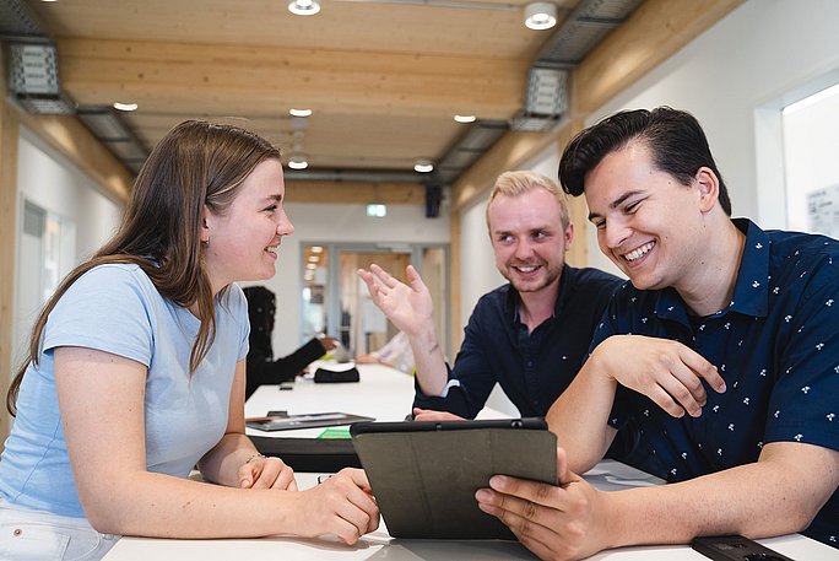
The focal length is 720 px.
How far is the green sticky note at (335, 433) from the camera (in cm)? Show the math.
Edge pixels: (317, 437), (350, 435)
Physical size: about 9.8 cm
Apparent size = sqrt((350 - 317)^2 + (437 - 435)^2) = 33 px
Depth = focal length * physical size / apparent size = 720 * 9.8 / 33 = 213.8 cm
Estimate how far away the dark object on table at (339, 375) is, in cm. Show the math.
Edge pixels: (313, 376), (359, 375)
Physical size: about 27.9 cm
Apparent size = sqrt((359 - 313)^2 + (376 - 375)^2) = 46 px
Depth = focal length * physical size / apparent size = 720 * 27.9 / 46 = 436.7 cm
